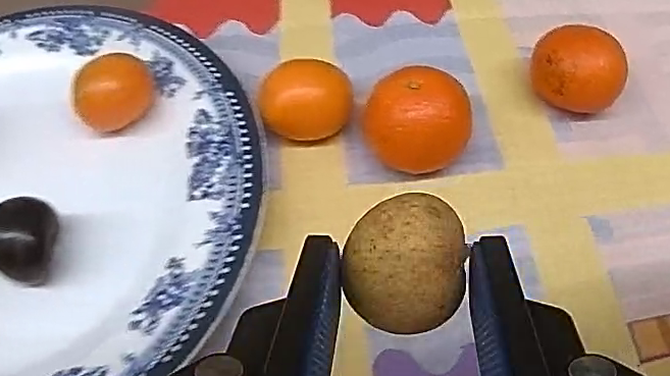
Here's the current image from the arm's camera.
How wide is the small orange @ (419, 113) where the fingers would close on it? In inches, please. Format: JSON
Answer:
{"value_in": 1.5}
